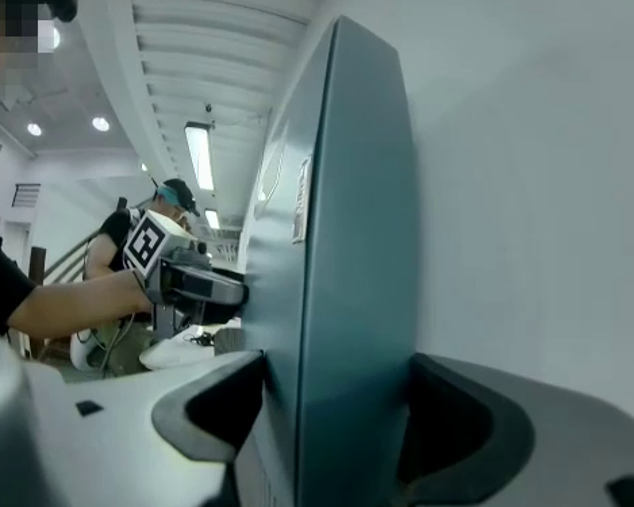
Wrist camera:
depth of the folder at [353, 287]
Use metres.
I'd estimate 0.083 m.
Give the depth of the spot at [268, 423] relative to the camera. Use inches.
The camera is 4.0 in from the spot at [268, 423].
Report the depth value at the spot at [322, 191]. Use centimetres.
8.6 cm.
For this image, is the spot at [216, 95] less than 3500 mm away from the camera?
yes
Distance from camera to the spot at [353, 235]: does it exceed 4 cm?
yes
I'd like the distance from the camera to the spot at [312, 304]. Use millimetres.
Looks like 78 mm.
